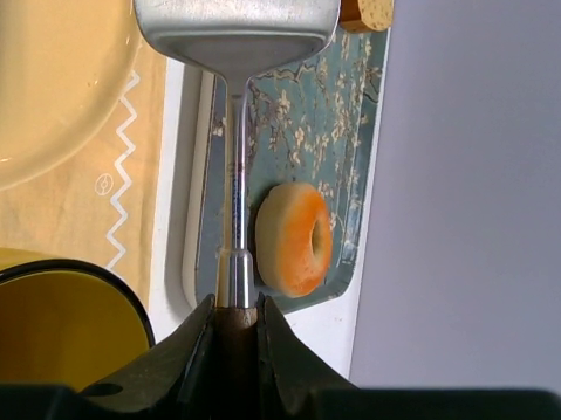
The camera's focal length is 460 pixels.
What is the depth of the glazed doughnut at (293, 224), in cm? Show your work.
Real span ≈ 9.0 cm
Opposite edges: (293, 183), (293, 297)
Span in pixels = 297 - 183 = 114 px
Distance from the camera = focal length · real span / span in pixels = 460 · 9.0 / 114 = 36.3 cm
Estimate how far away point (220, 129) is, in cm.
29.6
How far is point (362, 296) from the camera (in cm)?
64.6
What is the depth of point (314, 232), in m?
0.38
